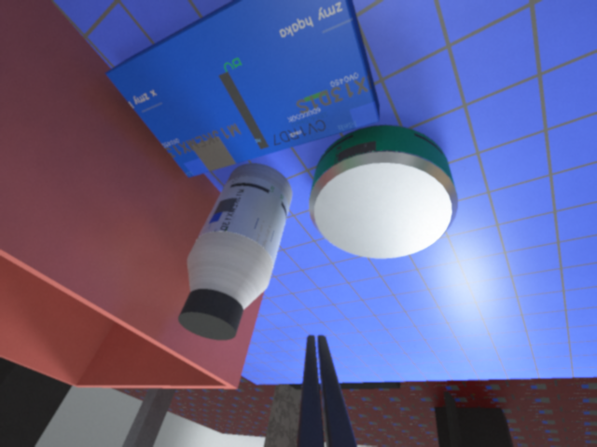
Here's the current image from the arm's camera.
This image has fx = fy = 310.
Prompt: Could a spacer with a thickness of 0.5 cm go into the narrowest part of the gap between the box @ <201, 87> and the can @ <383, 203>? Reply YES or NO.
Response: YES.

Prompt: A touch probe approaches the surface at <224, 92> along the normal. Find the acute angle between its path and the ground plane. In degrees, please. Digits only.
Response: 90

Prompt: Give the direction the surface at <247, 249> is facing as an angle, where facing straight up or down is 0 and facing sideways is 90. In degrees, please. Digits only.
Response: 90

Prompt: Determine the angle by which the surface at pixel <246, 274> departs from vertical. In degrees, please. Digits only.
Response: 28

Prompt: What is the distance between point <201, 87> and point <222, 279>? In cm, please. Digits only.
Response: 9.8

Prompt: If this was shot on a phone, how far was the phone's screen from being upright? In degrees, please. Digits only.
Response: 43

